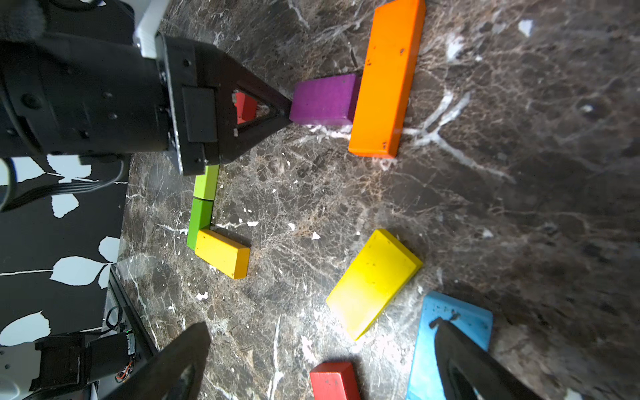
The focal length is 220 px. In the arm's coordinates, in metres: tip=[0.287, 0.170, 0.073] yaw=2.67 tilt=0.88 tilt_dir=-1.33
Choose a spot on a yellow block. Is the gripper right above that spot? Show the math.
Yellow block: pixel (385, 264)
Going straight down, the gripper lands at: (370, 308)
Offset right in the image ~ 0.011 m
Offset up in the image ~ 0.024 m
Image right, in the arm's axes = (cos(yaw), sin(yaw)) = (cos(2.67), sin(2.67)) = (-0.891, 0.454)
Image up, in the arm's axes = (-sin(yaw), cos(yaw)) = (-0.454, -0.891)
Move = offset right * image right + offset up * image up = 0.011 * (-0.891, 0.454) + 0.024 * (-0.454, -0.891) = (-0.021, -0.016) m
Target = tip + move = (0.287, 0.170) + (-0.021, -0.016) = (0.266, 0.154) m
Distance to move = sqrt((-0.021)**2 + (-0.016)**2) = 0.026 m
Lined up (within 0.02 m)? 0.026 >= 0.02, so no
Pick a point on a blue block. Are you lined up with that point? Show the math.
Blue block: pixel (474, 321)
Going straight down, the gripper lands at: (370, 308)
Offset right in the image ~ 0.051 m
Offset up in the image ~ 0.003 m
Image right, in the arm's axes = (cos(yaw), sin(yaw)) = (cos(2.67), sin(2.67)) = (-0.891, 0.454)
Image up, in the arm's axes = (-sin(yaw), cos(yaw)) = (-0.454, -0.891)
Move = offset right * image right + offset up * image up = 0.051 * (-0.891, 0.454) + 0.003 * (-0.454, -0.891) = (-0.047, 0.020) m
Target = tip + move = (0.287, 0.170) + (-0.047, 0.020) = (0.240, 0.190) m
Distance to move = sqrt((-0.047)**2 + 0.020**2) = 0.051 m
Lined up (within 0.02 m)? 0.051 >= 0.02, so no
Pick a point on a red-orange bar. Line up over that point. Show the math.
Red-orange bar: pixel (398, 18)
Going straight down, the gripper lands at: (370, 308)
Offset right in the image ~ 0.028 m
Offset up in the image ~ 0.161 m
Image right, in the arm's axes = (cos(yaw), sin(yaw)) = (cos(2.67), sin(2.67)) = (-0.891, 0.454)
Image up, in the arm's axes = (-sin(yaw), cos(yaw)) = (-0.454, -0.891)
Move = offset right * image right + offset up * image up = 0.028 * (-0.891, 0.454) + 0.161 * (-0.454, -0.891) = (-0.098, -0.131) m
Target = tip + move = (0.287, 0.170) + (-0.098, -0.131) = (0.189, 0.039) m
Distance to move = sqrt((-0.098)**2 + (-0.131)**2) = 0.164 m
Lined up already (within 0.02 m)? 0.164 >= 0.02, so no
